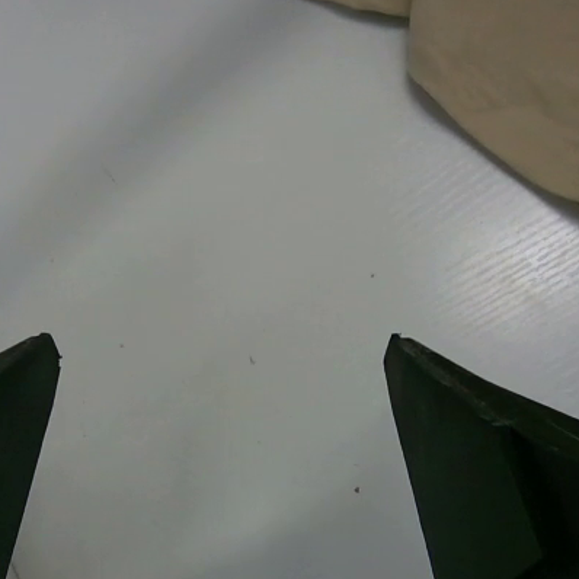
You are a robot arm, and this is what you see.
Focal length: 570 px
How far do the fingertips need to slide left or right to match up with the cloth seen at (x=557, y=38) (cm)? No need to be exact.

right: 15 centimetres

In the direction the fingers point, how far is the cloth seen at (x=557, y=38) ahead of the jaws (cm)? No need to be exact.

16 centimetres

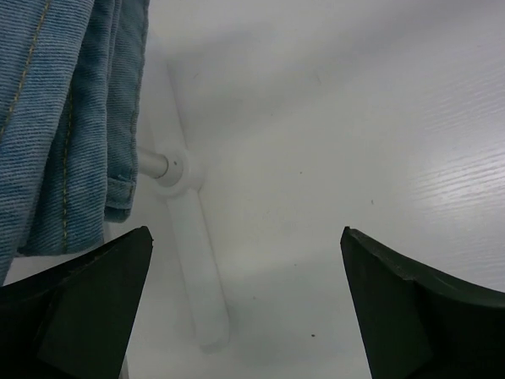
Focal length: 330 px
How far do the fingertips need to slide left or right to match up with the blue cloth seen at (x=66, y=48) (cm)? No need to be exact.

left: 5 centimetres

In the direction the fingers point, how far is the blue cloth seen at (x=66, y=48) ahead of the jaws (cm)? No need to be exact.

2 centimetres

